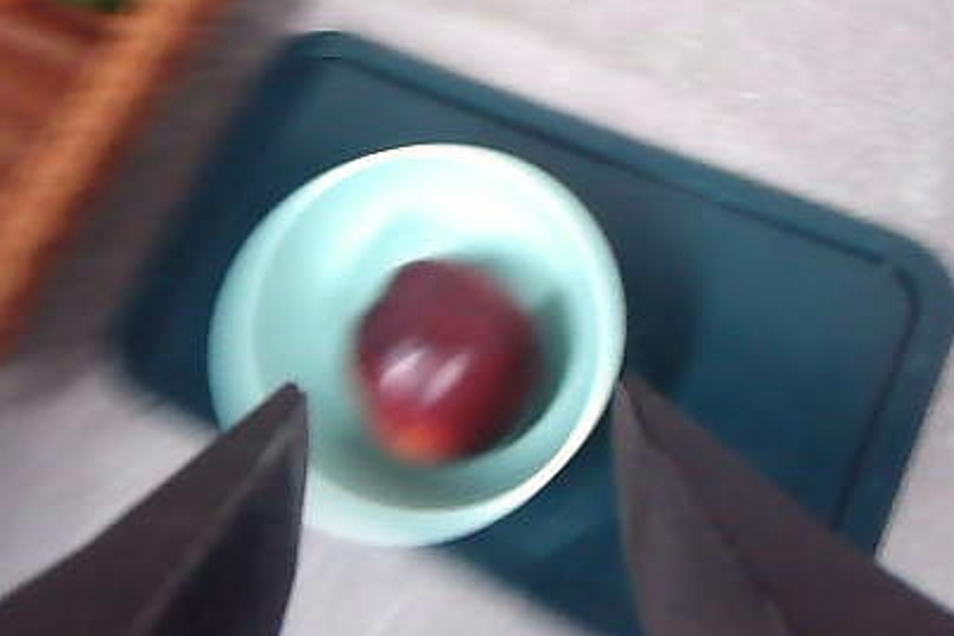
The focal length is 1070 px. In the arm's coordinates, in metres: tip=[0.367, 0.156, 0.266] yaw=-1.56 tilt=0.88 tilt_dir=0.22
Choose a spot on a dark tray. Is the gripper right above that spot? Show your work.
Dark tray: at (786, 316)
Spot straight below the gripper: (639, 613)
Offset right in the image ≈ 0.056 m
Offset up in the image ≈ 0.089 m
Image right, in the arm's axes = (cos(yaw), sin(yaw)) = (cos(-1.56), sin(-1.56)) = (0.011, -1.000)
Image up, in the arm's axes = (-sin(yaw), cos(yaw)) = (1.000, 0.011)
Move = offset right × image right + offset up × image up = 0.056 × (0.011, -1.000) + 0.089 × (1.000, 0.011) = (0.090, -0.055) m
Goal = tip + move = (0.367, 0.156) + (0.090, -0.055) = (0.457, 0.101) m
Length of the move = √(0.090² + (-0.055)²) = 0.105 m
Lined up (within 0.02 m)? 0.105 ≥ 0.02, so no
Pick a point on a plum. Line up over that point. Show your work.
Plum: at (449, 359)
Spot straight below the gripper: (639, 613)
Offset right in the image ≈ -0.045 m
Offset up in the image ≈ 0.063 m
Image right, in the arm's axes = (cos(yaw), sin(yaw)) = (cos(-1.56), sin(-1.56)) = (0.011, -1.000)
Image up, in the arm's axes = (-sin(yaw), cos(yaw)) = (1.000, 0.011)
Move = offset right × image right + offset up × image up = -0.045 × (0.011, -1.000) + 0.063 × (1.000, 0.011) = (0.063, 0.046) m
Goal = tip + move = (0.367, 0.156) + (0.063, 0.046) = (0.430, 0.202) m
Length of the move = √(0.063² + 0.046²) = 0.078 m
Already lined up (within 0.02 m)? 0.078 ≥ 0.02, so no
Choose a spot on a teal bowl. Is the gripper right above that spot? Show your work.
Teal bowl: at (319, 259)
Spot straight below the gripper: (639, 613)
Offset right in the image ≈ -0.096 m
Offset up in the image ≈ 0.107 m
Image right, in the arm's axes = (cos(yaw), sin(yaw)) = (cos(-1.56), sin(-1.56)) = (0.011, -1.000)
Image up, in the arm's axes = (-sin(yaw), cos(yaw)) = (1.000, 0.011)
Move = offset right × image right + offset up × image up = -0.096 × (0.011, -1.000) + 0.107 × (1.000, 0.011) = (0.106, 0.097) m
Goal = tip + move = (0.367, 0.156) + (0.106, 0.097) = (0.473, 0.253) m
Length of the move = √(0.106² + 0.097²) = 0.144 m
Lined up (within 0.02 m)? 0.144 ≥ 0.02, so no
